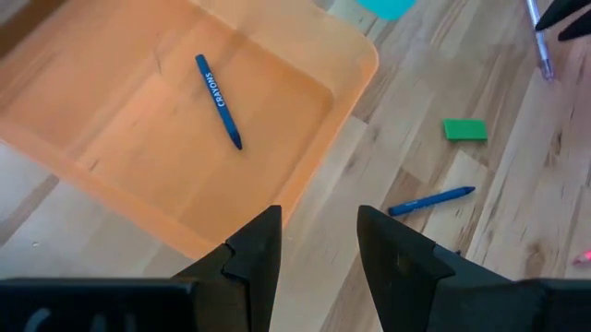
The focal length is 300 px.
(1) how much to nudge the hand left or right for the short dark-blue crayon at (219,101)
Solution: left: 7.5 cm
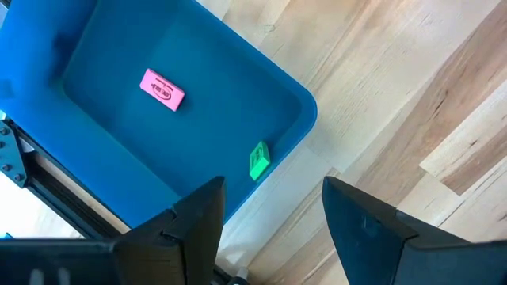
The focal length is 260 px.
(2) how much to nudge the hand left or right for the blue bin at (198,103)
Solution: left: 6.8 cm
